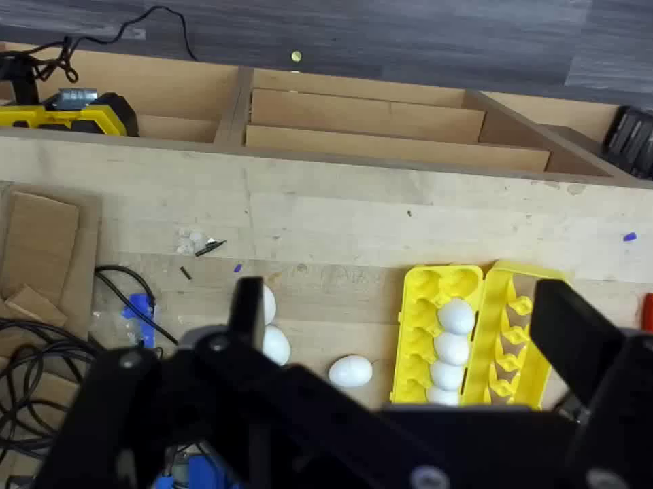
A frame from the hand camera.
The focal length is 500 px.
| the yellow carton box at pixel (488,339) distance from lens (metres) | 0.712 |
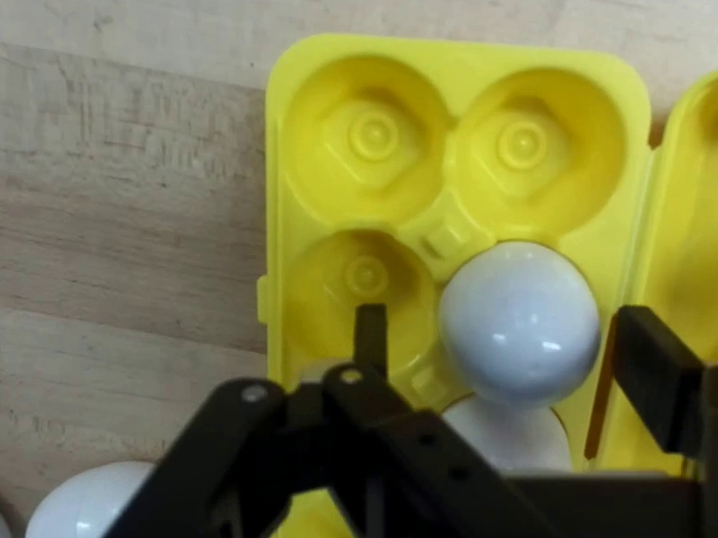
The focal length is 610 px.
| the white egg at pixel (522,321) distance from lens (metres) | 0.154 |
